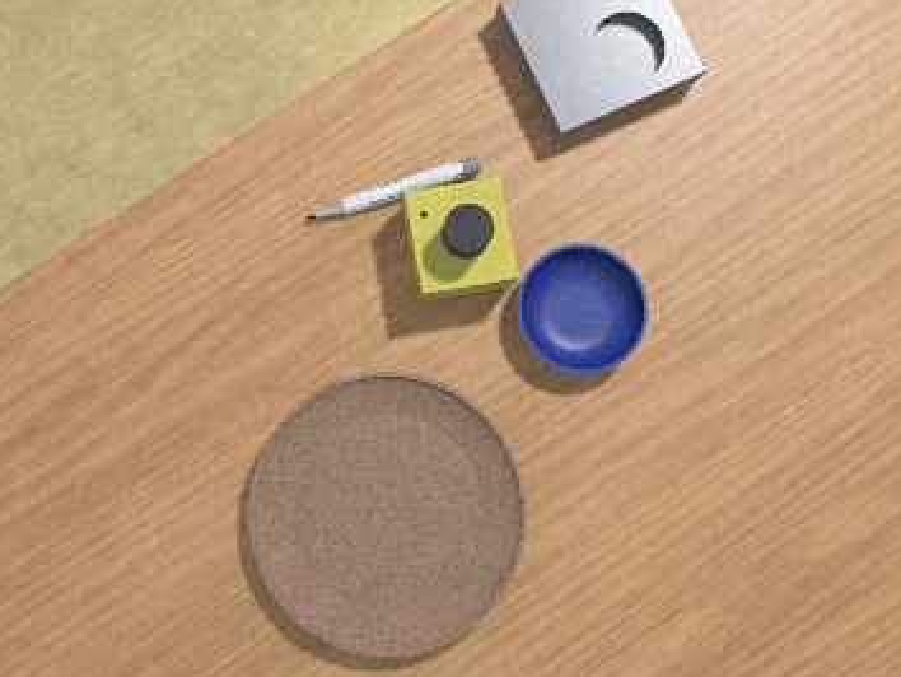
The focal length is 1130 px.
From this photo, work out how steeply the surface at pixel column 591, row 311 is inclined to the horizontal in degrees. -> 0
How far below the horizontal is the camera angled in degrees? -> 84
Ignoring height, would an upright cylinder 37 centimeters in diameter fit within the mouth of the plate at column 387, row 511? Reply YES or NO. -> NO.
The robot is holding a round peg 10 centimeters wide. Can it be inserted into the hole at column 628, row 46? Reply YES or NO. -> NO.
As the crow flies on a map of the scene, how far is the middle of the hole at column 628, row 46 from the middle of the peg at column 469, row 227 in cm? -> 18
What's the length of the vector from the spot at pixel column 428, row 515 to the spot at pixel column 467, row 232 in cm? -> 20
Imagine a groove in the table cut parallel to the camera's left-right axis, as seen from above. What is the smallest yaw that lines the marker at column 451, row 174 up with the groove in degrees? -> 18
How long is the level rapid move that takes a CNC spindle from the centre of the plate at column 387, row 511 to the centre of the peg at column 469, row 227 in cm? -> 19
